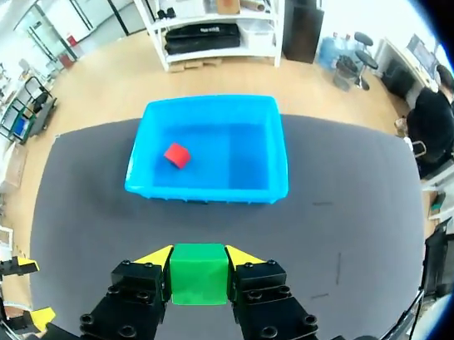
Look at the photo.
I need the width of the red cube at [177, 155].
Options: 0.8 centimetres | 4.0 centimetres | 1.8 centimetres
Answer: 4.0 centimetres
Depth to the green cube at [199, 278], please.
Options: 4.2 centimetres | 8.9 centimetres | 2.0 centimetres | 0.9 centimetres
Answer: 8.9 centimetres
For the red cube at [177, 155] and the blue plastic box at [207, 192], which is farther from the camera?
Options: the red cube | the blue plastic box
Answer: the red cube
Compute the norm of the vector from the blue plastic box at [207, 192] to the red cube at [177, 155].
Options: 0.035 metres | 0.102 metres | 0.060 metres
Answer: 0.102 metres
